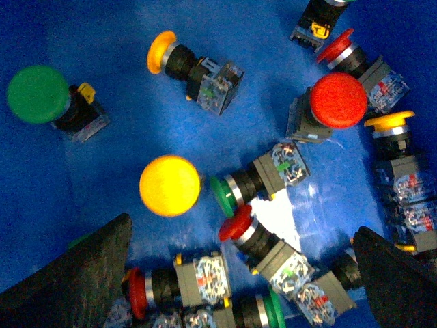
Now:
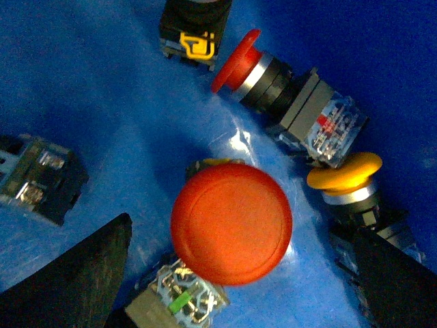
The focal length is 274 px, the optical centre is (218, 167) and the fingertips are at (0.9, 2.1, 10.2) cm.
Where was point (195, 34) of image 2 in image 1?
[320, 24]
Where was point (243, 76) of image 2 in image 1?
[338, 53]
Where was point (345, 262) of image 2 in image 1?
[381, 179]
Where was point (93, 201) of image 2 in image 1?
[235, 111]
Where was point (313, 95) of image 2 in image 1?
[377, 70]
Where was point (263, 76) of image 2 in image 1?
[350, 54]
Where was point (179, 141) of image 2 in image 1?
[288, 88]
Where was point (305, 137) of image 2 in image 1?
[369, 92]
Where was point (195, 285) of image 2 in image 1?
[293, 160]
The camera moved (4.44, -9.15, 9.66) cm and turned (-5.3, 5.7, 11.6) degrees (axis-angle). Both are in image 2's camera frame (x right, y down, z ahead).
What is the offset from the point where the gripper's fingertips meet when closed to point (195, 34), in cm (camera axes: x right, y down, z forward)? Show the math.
Match in image 1: (320, 24)
Lens distortion: small
With the camera's turn undone = (320, 24) rotated by (5.3, -5.7, -11.6) degrees = (261, -21)
Shift in x = 261 − 195 = 66 px
Pixels from centre = 261 − 218 = 43 px
Depth = (focal length × move right − pixels from centre × move ahead) / shift = (274 × 4.44 − 43 × 9.66) / 66 = (1216.56 − 415.38) / 66 = 801.18 / 66 = 12.1 cm
Right of the camera = (x − centre x) × depth / focal length = (195 − 218) × 12.1 / 274 = -1.0 cm
Down from the camera = (y − centre y) × depth / focal length = (34 − 167) × 12.1 / 274 = -5.9 cm
Offset = (right, down, depth) − fingertips = (-1.0, -5.9, 12.1) − (0.9, 2.1, 10.2) = (-1.9, -8.0, 1.9) cm
Would the fingertips close on that exact spot? no
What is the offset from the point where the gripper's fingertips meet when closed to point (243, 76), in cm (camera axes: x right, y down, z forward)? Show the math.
Match in image 1: (338, 53)
Lens distortion: small
With the camera's turn undone = (338, 53) rotated by (5.3, -5.7, -11.6) degrees = (284, 7)
Shift in y = 7 − 76 = -69 px
Pixels from centre = 7 − 167 = -160 px
Depth = (focal length × move down − pixels from centre × move ahead) / shift = (274 × (-9.15) − (-160) × 9.66) / (-69) = (-2507.1 − (-1545.6)) / (-69) = -961.5 / (-69) = 13.9 cm
Right of the camera = (x − centre x) × depth / focal length = (243 − 218) × 13.9 / 274 = 1.3 cm
Down from the camera = (y − centre y) × depth / focal length = (76 − 167) × 13.9 / 274 = -4.6 cm
Offset = (right, down, depth) − fingertips = (1.3, -4.6, 13.9) − (0.9, 2.1, 10.2) = (0.4, -6.7, 3.7) cm
Would the fingertips close on that exact spot? no
